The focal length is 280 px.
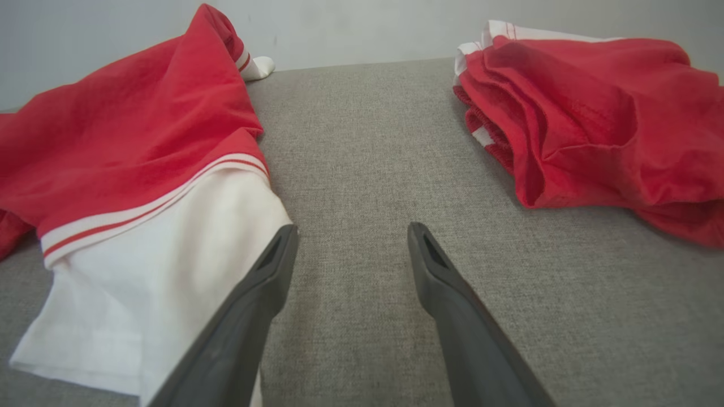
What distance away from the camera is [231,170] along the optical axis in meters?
0.129

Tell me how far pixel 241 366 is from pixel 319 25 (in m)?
0.506

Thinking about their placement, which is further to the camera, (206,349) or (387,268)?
(387,268)

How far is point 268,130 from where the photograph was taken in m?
0.209

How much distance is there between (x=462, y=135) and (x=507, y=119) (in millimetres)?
47

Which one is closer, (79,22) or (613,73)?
(613,73)

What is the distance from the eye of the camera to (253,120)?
0.194 meters

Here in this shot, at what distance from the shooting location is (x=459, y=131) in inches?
7.57

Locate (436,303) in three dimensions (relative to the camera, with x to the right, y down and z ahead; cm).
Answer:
(2.2, 2.3, 8.2)

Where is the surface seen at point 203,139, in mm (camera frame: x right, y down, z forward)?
(-105, -57, 178)

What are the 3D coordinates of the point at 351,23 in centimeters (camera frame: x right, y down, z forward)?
(-1.8, -31.8, 42.4)

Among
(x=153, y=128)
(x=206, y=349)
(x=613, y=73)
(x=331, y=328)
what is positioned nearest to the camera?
(x=206, y=349)

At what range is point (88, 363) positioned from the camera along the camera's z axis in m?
0.108

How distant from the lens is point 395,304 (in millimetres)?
119

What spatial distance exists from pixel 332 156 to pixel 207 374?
148 millimetres

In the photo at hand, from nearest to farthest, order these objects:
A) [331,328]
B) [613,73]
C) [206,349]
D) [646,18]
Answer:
1. [206,349]
2. [331,328]
3. [613,73]
4. [646,18]

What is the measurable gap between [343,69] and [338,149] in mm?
167

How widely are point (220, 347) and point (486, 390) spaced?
0.194ft

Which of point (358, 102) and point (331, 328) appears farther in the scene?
point (358, 102)

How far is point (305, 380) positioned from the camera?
0.338 feet

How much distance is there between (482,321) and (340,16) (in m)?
0.497

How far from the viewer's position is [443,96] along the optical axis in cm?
23.0

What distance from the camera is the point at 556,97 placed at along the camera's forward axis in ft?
0.422
